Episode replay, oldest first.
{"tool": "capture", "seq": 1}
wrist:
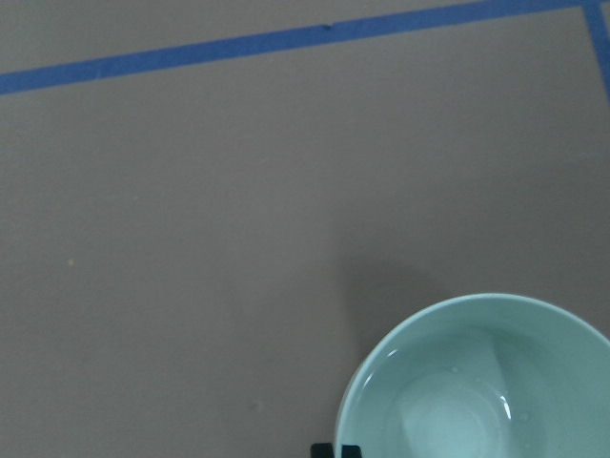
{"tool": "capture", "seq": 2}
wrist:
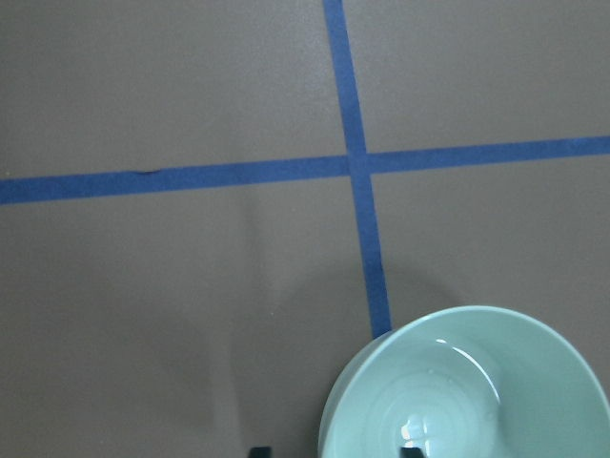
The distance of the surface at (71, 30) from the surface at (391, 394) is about 21.0 centimeters.
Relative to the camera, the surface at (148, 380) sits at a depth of 17.9 centimeters.
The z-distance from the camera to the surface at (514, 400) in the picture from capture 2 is 20.0 centimeters.
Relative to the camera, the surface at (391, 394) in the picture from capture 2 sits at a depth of 19.8 centimeters.
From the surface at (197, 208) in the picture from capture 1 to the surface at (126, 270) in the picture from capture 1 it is 4.1 centimeters.
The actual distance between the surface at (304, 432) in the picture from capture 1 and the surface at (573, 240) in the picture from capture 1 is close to 15.4 centimeters.
